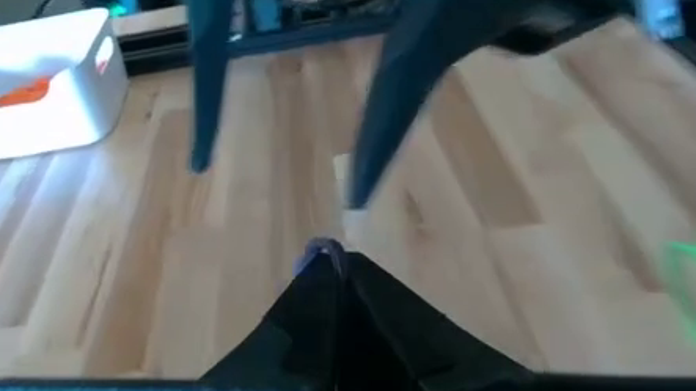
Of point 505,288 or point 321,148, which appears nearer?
point 505,288

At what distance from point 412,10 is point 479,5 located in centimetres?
2.6

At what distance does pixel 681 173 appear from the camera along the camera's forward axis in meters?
0.372

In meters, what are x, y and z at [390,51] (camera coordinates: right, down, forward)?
(0.014, -0.049, 0.172)

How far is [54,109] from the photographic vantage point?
433 mm

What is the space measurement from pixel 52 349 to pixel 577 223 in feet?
1.146

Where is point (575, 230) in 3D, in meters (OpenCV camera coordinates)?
(0.146, 0.022, 0.344)

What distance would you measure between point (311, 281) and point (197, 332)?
9.76 inches

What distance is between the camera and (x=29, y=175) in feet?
1.462

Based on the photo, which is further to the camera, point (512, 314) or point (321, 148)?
point (321, 148)

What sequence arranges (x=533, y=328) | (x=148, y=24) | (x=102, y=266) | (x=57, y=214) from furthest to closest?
(x=148, y=24) > (x=57, y=214) > (x=102, y=266) > (x=533, y=328)

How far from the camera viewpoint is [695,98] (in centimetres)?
43.1

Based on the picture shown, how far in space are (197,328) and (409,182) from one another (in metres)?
0.186

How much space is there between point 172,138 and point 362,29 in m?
0.244

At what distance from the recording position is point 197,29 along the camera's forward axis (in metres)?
0.135

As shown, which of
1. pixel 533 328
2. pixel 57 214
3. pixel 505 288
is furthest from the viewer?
pixel 57 214

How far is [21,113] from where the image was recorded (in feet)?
1.414

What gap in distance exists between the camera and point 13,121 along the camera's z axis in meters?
0.435

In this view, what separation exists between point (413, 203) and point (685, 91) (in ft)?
0.826

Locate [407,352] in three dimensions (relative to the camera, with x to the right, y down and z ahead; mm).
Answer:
(7, 20, 66)

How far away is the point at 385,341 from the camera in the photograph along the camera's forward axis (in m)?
0.071

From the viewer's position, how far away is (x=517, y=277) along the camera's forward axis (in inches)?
12.64

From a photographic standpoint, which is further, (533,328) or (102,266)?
(102,266)
